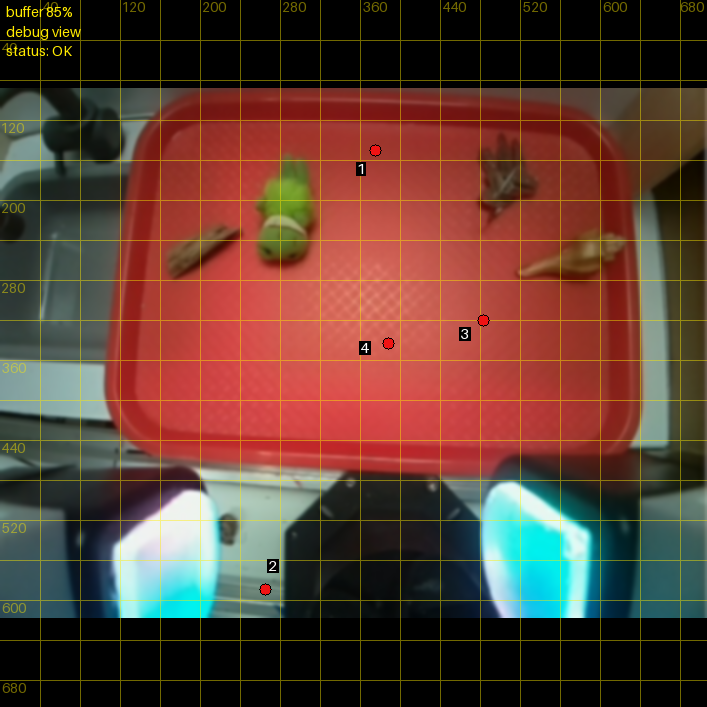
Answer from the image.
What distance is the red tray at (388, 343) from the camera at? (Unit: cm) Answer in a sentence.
The image puts the red tray at (388, 343) at a depth of 29 centimetres.
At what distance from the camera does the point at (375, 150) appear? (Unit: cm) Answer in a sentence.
In this image, the depth of the point at (375, 150) is roughly 31 centimetres.
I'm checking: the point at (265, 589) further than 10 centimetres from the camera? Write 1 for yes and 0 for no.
1
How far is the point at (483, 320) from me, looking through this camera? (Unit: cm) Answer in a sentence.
Judging by eye, the point at (483, 320) is 29 centimetres from the camera.
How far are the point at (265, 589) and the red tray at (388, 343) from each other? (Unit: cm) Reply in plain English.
Straight-line distance, the point at (265, 589) to the red tray at (388, 343): 23 centimetres.
